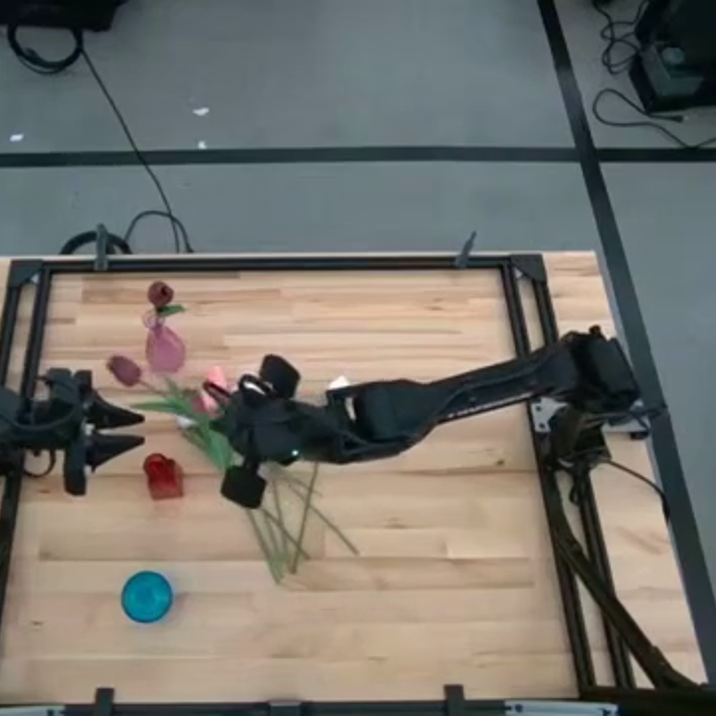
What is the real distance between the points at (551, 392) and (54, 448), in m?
0.61
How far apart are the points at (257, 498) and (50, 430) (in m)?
0.28
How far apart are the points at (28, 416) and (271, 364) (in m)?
0.33
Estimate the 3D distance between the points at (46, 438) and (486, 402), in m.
0.54
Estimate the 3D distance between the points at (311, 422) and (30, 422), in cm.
39.8
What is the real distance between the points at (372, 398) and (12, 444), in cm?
47.0
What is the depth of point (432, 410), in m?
0.66
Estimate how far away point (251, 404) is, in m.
0.72
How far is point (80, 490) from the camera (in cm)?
79.8
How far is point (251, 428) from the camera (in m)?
0.72
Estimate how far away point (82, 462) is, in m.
0.78
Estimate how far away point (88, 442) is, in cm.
81.8
